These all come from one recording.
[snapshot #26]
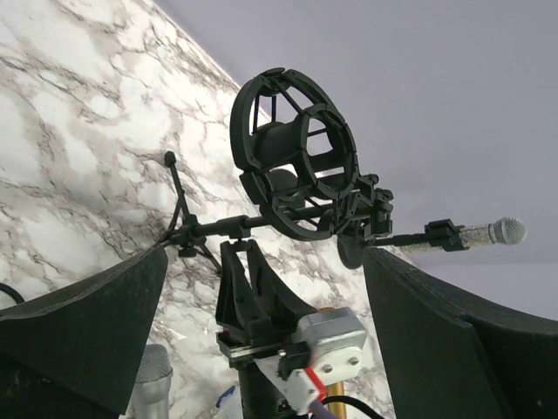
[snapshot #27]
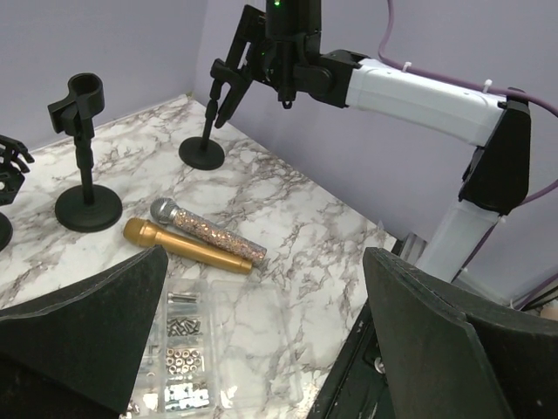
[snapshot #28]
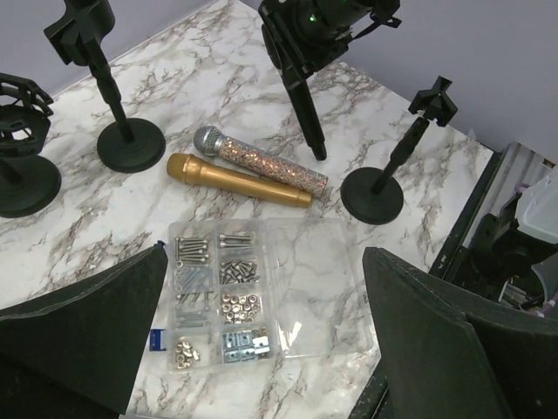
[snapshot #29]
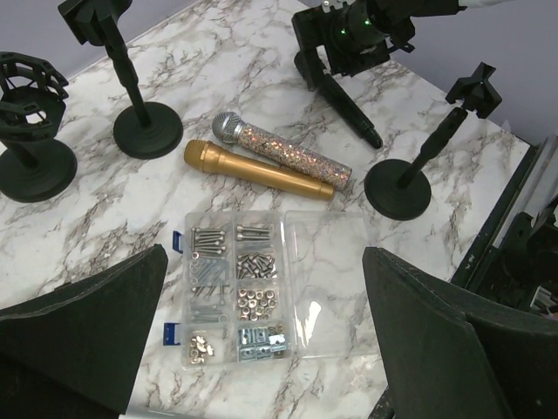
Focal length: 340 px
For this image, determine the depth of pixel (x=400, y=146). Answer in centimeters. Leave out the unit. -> 60.6
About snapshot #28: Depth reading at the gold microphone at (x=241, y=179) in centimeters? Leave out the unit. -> 54.2
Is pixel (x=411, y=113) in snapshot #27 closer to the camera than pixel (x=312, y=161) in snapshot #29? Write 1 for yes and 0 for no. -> 1
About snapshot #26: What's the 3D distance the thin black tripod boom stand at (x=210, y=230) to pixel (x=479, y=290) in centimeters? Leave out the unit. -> 89.9
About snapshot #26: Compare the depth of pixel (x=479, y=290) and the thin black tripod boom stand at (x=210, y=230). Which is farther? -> pixel (x=479, y=290)
